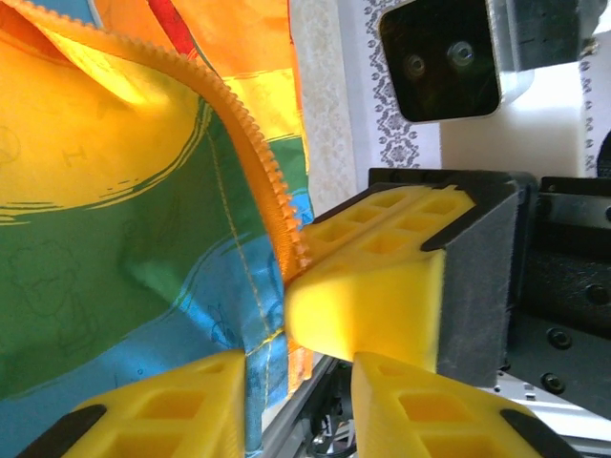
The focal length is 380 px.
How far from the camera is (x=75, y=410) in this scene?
0.206 feet

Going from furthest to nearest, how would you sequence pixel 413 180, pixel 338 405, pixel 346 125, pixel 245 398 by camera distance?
1. pixel 346 125
2. pixel 338 405
3. pixel 413 180
4. pixel 245 398

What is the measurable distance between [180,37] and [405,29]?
0.178 metres

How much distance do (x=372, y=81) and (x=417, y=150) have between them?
156mm

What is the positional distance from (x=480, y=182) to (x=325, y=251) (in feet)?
0.177

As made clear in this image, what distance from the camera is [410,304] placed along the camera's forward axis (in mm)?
89

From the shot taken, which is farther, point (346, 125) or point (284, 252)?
point (346, 125)

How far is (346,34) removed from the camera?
2.326ft

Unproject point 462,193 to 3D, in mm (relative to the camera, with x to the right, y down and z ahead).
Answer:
(49, -12, 112)

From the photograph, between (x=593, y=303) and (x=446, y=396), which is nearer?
(x=446, y=396)

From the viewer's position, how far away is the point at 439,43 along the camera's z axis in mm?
126

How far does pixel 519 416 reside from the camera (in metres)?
0.062

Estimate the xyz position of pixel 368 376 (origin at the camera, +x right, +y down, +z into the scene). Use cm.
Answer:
(1.4, 2.9, 7.6)

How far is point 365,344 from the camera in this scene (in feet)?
0.304

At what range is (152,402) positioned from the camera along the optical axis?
2.71 inches

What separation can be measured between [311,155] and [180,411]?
432mm

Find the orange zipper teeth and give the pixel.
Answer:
[256,157]

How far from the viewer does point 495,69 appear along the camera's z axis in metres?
0.117
